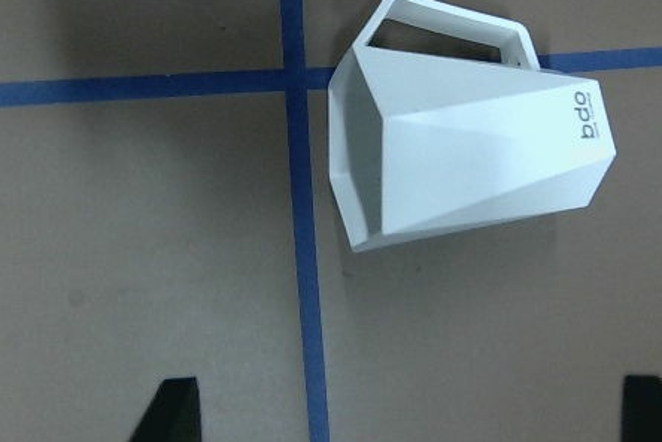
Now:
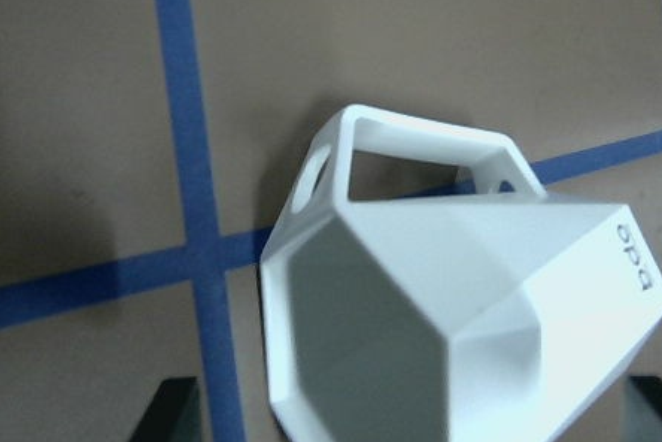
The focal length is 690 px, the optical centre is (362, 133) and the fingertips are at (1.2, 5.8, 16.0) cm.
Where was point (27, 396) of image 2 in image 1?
[188, 137]
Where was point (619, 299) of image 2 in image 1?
[556, 138]
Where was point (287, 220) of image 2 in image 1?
[346, 61]
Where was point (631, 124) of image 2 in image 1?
out of view
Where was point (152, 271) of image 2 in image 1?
[262, 81]
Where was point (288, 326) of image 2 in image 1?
[342, 130]
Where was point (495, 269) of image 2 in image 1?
[441, 93]
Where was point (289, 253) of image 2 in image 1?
[339, 78]
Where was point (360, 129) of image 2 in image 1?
[397, 6]
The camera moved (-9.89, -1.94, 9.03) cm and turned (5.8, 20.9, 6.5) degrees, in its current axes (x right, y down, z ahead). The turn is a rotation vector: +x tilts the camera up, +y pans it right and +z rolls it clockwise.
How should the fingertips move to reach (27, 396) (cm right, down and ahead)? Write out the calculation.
In image 1: (188, 137)
Lens distortion: small
Corrected for the turn = (188, 137) rotated by (-5.8, -20.9, -6.5) degrees = (-118, 255)
Parallax in x = -118 − 27 = -145 px
Pixels from centre = -118 − 362 = -480 px
Depth = (focal length × move right − pixels from centre × move ahead) ÷ parallax = (690 × (-9.89) − (-480) × 9.03) ÷ (-145) = (-6824.1 − (-4334.4)) ÷ (-145) = -2489.7 ÷ (-145) = 17.2 cm
Right of the camera = (x − centre x) × depth ÷ focal length = (27 − 362) × 17.2 ÷ 690 = -8.4 cm
Down from the camera = (y − centre y) × depth ÷ focal length = (396 − 133) × 17.2 ÷ 690 = 6.6 cm
From the fingertips = (right, down, depth) − fingertips = (-8.4, 6.6, 17.2) − (1.2, 5.8, 16.0) = (-9.6, 0.8, 1.2) cm
Is that point where the fingertips would close? no
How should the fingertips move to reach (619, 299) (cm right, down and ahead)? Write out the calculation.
In image 1: (556, 138)
Lens distortion: small
Corrected for the turn = (556, 138) rotated by (-5.8, -20.9, -6.5) degrees = (303, 200)
Parallax in x = 303 − 619 = -316 px
Pixels from centre = 303 − 362 = -59 px
Depth = (focal length × move right − pixels from centre × move ahead) ÷ parallax = (690 × (-9.89) − (-59) × 9.03) ÷ (-316) = (-6824.1 − (-532.77)) ÷ (-316) = -6291.33 ÷ (-316) = 19.9 cm
Right of the camera = (x − centre x) × depth ÷ focal length = (619 − 362) × 19.9 ÷ 690 = 7.4 cm
Down from the camera = (y − centre y) × depth ÷ focal length = (299 − 133) × 19.9 ÷ 690 = 4.8 cm
From the fingertips = (right, down, depth) − fingertips = (7.4, 4.8, 19.9) − (1.2, 5.8, 16.0) = (6.2, -1.0, 3.9) cm
Is that point where the fingertips would close? no
